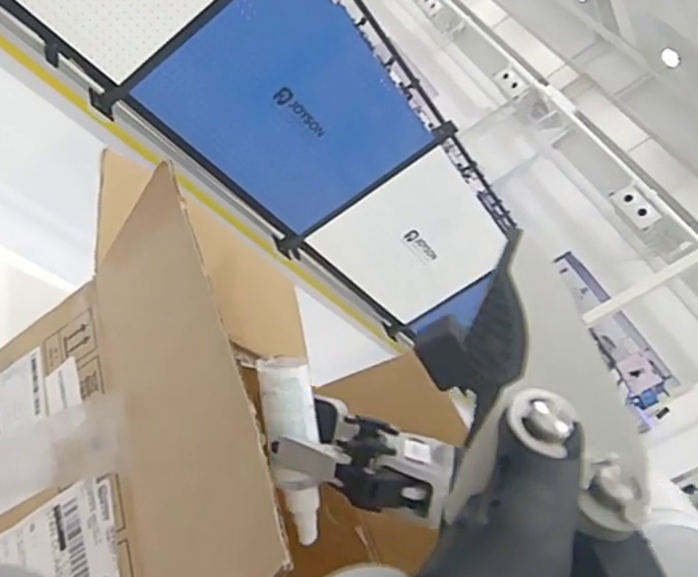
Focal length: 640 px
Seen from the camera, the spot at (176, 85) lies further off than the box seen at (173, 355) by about 239.0 centimeters.
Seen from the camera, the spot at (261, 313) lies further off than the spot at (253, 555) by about 37.2 centimeters.
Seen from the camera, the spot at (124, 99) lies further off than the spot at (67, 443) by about 229.3 centimeters.
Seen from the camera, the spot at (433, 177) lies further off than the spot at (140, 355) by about 347.4 centimeters.
